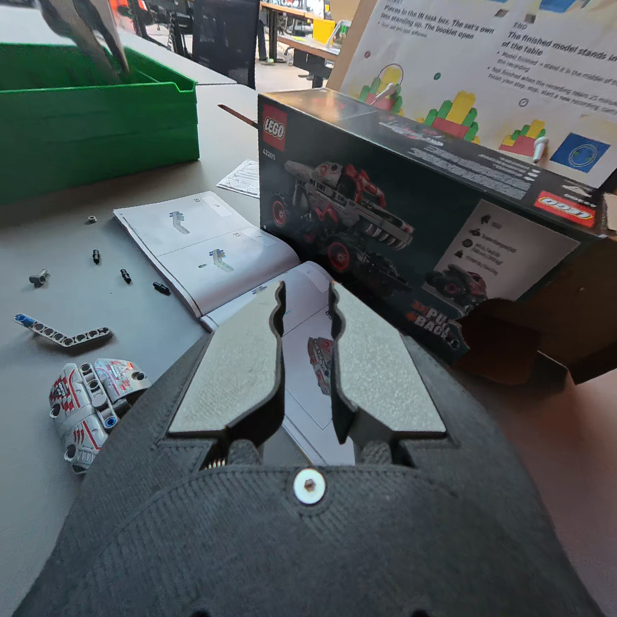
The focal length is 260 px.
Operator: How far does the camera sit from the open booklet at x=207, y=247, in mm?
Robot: 287 mm.
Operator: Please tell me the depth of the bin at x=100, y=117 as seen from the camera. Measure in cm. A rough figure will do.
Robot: 31 cm.
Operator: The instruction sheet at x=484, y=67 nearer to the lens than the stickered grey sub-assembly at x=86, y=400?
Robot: No.
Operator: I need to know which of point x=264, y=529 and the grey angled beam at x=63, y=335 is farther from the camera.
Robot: The grey angled beam at x=63, y=335.
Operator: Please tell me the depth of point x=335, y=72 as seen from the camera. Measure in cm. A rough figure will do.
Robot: 32 cm.
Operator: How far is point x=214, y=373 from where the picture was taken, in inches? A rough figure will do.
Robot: 3 in.
